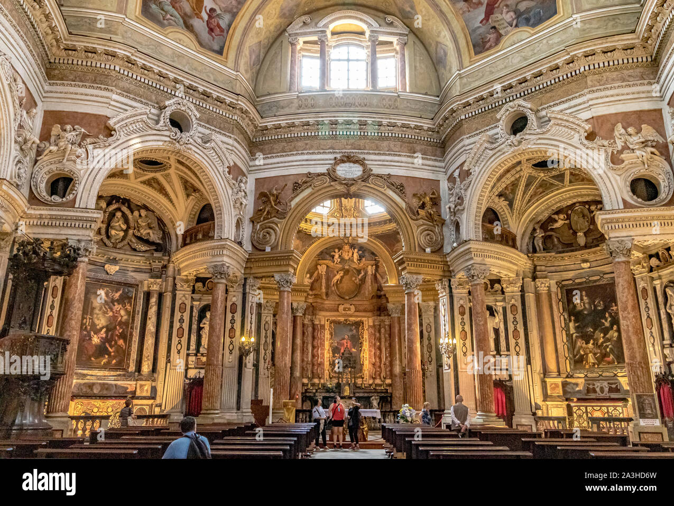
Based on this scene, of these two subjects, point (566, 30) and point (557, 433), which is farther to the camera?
point (566, 30)

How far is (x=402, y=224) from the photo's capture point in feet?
58.6

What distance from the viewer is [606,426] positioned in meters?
15.4

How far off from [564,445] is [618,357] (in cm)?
1135

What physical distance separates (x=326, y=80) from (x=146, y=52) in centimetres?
698

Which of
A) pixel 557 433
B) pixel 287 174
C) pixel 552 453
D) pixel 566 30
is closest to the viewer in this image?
pixel 552 453

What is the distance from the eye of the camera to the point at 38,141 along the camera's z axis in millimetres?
13296

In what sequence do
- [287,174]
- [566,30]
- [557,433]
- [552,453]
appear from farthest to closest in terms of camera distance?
[287,174] > [566,30] > [557,433] > [552,453]

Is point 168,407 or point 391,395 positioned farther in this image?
point 391,395

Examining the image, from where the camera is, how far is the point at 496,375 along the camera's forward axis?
17458mm

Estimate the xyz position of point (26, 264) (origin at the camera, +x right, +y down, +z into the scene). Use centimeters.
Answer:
(-723, 26, 1171)

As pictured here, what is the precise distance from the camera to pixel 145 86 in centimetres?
1542

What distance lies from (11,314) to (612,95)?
661 inches

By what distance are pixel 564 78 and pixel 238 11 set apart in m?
11.4

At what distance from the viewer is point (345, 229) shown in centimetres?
2480

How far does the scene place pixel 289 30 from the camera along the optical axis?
65.9ft

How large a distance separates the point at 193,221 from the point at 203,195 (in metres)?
1.14

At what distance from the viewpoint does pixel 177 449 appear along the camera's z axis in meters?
4.90

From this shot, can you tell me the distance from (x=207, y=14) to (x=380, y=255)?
13073mm

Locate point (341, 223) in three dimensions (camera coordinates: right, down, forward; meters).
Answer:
(0.24, -1.45, 24.84)

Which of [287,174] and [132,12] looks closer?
[132,12]

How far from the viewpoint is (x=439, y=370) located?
18.7 metres

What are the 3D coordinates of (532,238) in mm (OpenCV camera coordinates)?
(7434, -534, 19105)
